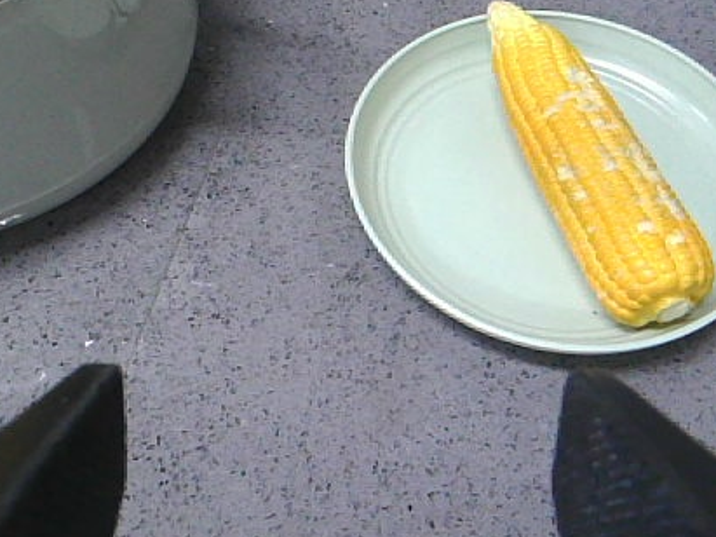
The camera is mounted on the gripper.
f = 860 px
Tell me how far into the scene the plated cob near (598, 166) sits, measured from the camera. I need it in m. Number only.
0.364
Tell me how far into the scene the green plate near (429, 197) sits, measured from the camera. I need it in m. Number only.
0.407
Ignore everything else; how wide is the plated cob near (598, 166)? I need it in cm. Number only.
4.7
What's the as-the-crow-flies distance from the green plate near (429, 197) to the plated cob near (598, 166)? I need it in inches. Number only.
3.2
